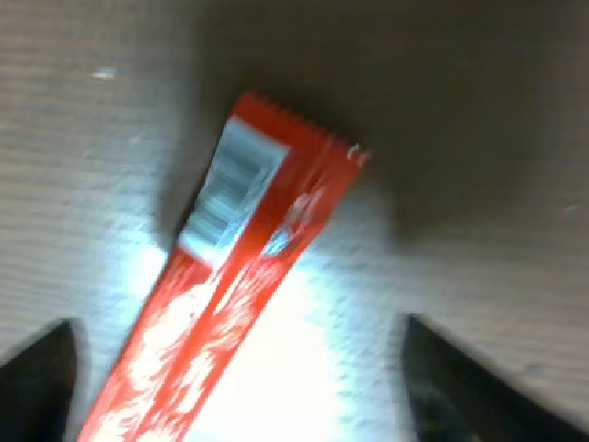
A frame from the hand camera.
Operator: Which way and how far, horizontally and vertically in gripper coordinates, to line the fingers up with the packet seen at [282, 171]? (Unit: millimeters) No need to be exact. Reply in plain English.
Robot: The in-plane displacement from the gripper axis to the packet seen at [282, 171] amounts to 11 mm to the right and 35 mm up.
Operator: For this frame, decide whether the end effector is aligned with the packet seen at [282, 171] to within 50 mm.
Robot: yep
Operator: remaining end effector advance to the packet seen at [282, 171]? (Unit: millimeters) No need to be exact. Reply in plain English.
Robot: Along the gripper's pointing direction, the packet seen at [282, 171] lies ahead of the fingertips by 17 mm.
